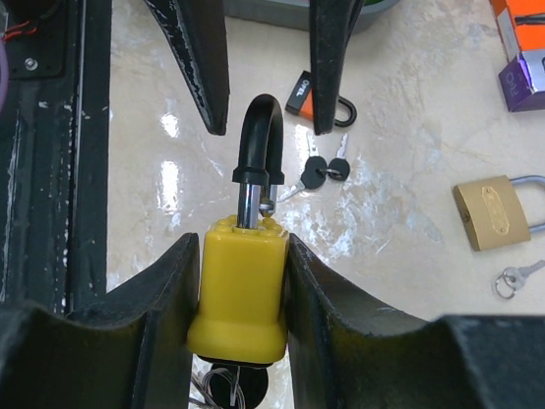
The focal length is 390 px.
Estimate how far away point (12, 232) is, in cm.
39.9
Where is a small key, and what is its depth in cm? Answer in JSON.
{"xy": [338, 169], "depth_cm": 39.6}
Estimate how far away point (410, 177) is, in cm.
39.6
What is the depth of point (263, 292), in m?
0.107
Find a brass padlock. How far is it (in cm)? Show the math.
Location: (489, 205)
Edges: (500, 176), (513, 242)
Apparent size = √((513 - 500)² + (242 - 176)²) = 67 px
Actual size ≈ 6.5 cm
Depth = focal length × actual size / apparent size = 390 × 6.5 / 67 = 37.8 cm
